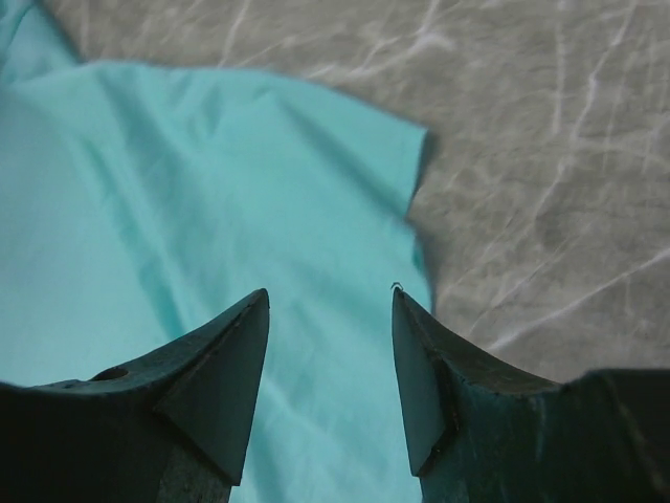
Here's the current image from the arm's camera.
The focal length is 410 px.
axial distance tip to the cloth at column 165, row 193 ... 14.6 centimetres
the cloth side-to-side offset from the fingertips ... 12.8 centimetres to the left
